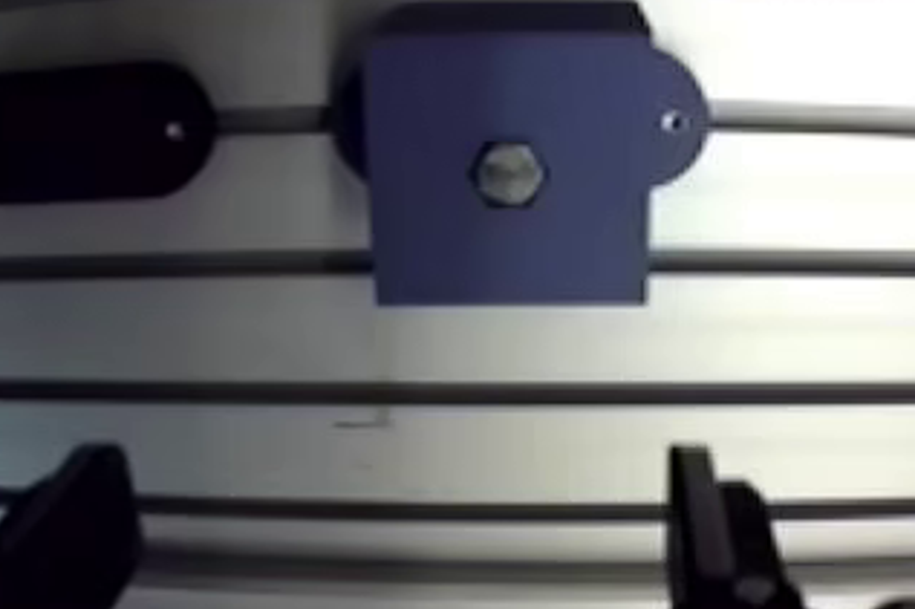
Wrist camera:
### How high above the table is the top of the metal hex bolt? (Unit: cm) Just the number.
7

